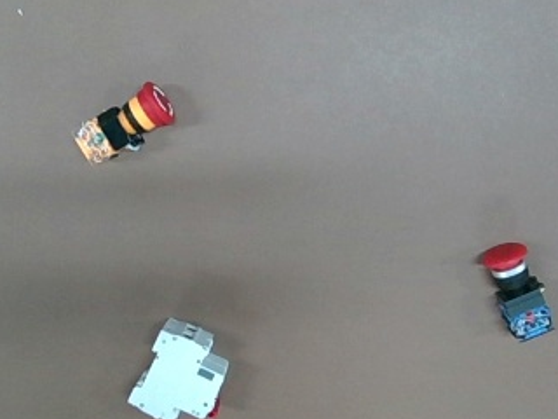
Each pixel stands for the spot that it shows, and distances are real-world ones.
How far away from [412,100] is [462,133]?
0.051 m

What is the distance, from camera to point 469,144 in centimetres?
55.7

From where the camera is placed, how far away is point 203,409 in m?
0.571

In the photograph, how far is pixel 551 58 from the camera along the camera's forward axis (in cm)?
54.2

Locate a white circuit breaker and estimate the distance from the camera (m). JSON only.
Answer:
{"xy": [176, 374], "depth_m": 0.568}

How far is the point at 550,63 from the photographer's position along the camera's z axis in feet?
1.782

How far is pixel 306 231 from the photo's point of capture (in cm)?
57.8

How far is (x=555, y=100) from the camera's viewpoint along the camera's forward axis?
547mm

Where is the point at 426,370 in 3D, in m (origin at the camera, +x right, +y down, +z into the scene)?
(0.131, 0.143, 0.590)

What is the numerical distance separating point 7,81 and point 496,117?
40.8cm

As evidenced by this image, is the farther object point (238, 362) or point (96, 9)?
point (238, 362)

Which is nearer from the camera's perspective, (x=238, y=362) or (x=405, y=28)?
(x=405, y=28)

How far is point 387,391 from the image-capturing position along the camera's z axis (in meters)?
0.596

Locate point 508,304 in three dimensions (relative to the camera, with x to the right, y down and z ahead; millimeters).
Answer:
(191, 79, 551)

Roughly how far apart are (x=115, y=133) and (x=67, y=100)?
6.4cm

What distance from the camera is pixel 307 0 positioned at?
54.8cm

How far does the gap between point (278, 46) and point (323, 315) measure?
232 millimetres
